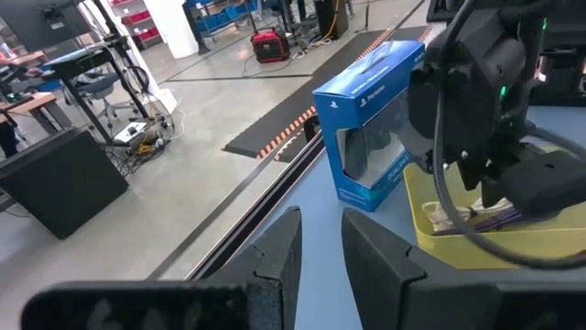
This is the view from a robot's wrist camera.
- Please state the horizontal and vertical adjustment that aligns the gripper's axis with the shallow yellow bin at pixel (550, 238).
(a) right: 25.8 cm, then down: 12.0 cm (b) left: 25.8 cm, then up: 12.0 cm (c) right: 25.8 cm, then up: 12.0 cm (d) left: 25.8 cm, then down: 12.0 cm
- (a)
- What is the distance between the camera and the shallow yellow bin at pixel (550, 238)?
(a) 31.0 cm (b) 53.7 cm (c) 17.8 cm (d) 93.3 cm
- (a)
